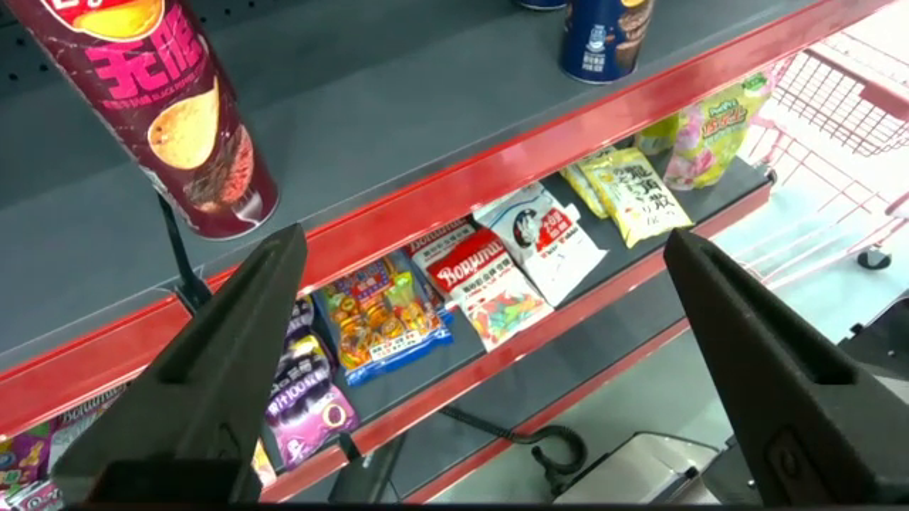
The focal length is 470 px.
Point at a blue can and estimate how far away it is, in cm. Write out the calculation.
Location: (607, 23)
Opposite edges: (563, 41), (641, 41)
Apparent span = 641 - 563 = 78 px
Physical span ~ 6.1 cm
Depth = focal length * physical span / apparent span = 470 * 6.1 / 78 = 36.8 cm
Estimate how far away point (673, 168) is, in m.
0.84
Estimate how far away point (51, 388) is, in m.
0.28
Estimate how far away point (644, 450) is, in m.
0.89
